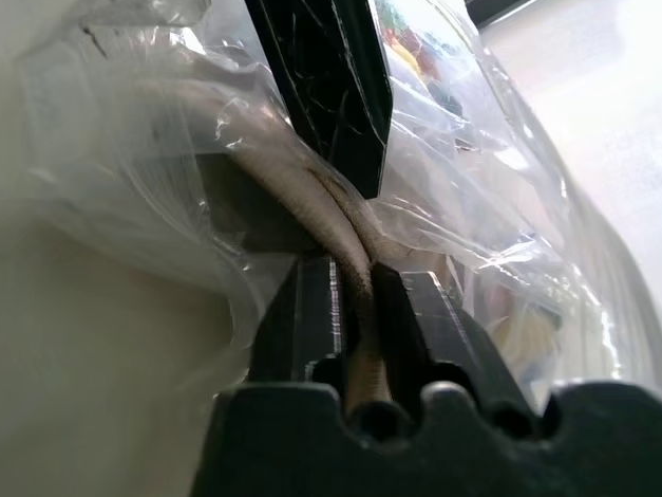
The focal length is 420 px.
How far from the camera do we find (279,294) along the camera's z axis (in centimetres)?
8.2

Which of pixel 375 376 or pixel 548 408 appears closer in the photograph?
pixel 548 408

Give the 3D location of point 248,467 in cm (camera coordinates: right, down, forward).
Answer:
(-1.0, 2.6, 4.8)

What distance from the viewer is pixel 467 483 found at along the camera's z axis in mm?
47

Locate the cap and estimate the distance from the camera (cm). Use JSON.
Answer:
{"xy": [346, 243], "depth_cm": 10.0}

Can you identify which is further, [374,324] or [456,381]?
[374,324]

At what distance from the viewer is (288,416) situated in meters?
0.06

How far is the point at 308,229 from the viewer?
0.341 feet

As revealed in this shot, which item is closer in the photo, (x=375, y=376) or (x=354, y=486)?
(x=354, y=486)

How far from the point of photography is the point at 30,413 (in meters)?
0.09

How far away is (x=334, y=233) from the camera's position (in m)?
0.10

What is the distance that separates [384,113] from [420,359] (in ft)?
0.19

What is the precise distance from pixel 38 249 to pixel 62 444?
0.161 ft

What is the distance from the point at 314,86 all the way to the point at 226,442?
0.250 ft

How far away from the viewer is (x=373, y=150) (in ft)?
0.33

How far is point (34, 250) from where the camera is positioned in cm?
10.6

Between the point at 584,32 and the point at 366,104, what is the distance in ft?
2.85

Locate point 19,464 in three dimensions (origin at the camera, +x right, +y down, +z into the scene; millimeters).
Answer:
(-68, 47, 89)
